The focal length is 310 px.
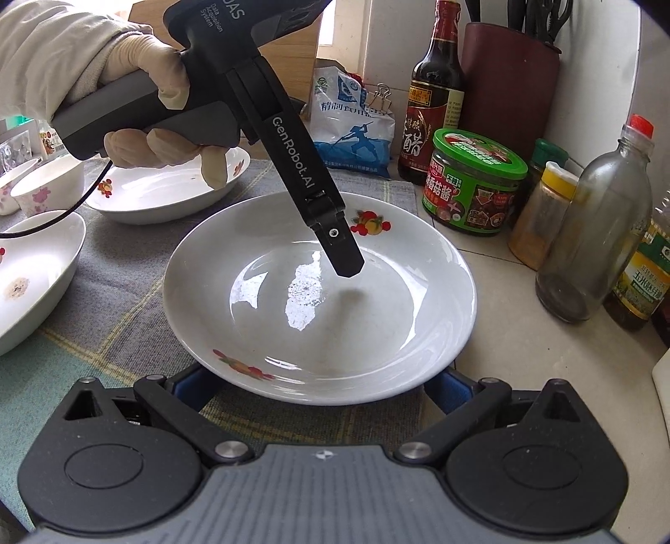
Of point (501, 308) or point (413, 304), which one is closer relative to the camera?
point (413, 304)

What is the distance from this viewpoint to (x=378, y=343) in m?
0.153

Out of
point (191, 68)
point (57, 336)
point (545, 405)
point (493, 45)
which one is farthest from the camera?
point (493, 45)

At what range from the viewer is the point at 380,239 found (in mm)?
217

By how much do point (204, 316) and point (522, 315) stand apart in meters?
0.218

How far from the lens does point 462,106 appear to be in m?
0.300

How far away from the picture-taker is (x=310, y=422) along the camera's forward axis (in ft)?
0.447

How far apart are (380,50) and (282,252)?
372 millimetres

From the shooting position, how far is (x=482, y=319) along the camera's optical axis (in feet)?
0.647

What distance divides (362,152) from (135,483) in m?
0.370

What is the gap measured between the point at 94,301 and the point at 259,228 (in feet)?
0.439

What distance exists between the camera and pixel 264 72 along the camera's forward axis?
0.345 ft

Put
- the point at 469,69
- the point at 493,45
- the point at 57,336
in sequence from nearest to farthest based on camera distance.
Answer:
1. the point at 57,336
2. the point at 493,45
3. the point at 469,69

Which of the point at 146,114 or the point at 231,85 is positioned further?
the point at 146,114

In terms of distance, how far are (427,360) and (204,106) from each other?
0.570 feet

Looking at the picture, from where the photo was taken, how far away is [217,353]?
0.408ft

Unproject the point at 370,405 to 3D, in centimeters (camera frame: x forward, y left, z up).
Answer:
(14.5, -2.3, -5.8)

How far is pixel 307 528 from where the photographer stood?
37 millimetres

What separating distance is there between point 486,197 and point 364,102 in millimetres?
215

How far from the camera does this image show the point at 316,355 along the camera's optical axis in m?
0.149

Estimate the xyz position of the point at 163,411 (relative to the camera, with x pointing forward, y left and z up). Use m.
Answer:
(0.067, 0.041, -0.031)

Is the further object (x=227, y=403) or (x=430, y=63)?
(x=430, y=63)

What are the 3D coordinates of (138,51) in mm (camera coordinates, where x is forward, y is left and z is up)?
(110, 101, 129)
